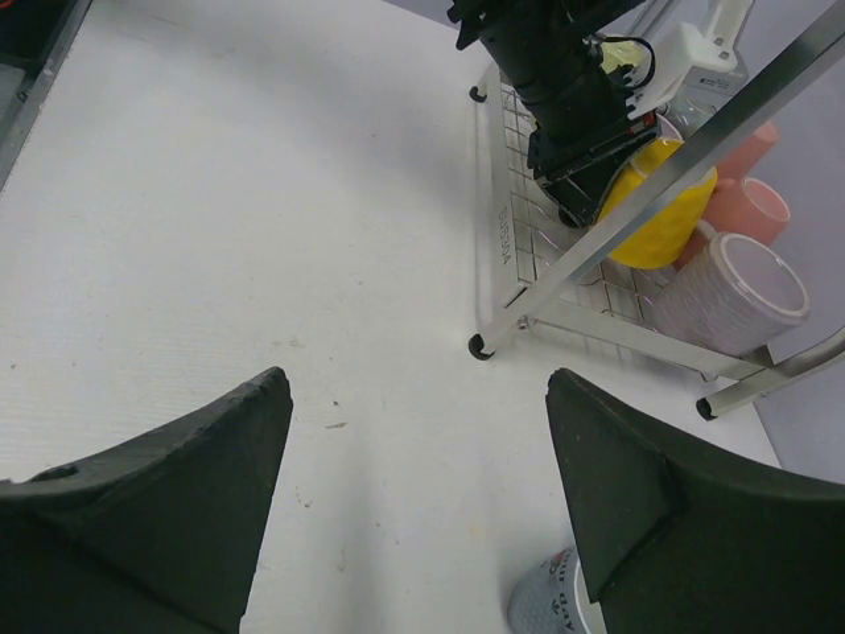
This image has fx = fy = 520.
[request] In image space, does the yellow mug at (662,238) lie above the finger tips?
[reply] yes
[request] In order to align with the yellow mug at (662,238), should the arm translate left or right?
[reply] right
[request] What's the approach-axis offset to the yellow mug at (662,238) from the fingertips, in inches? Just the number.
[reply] 10.0
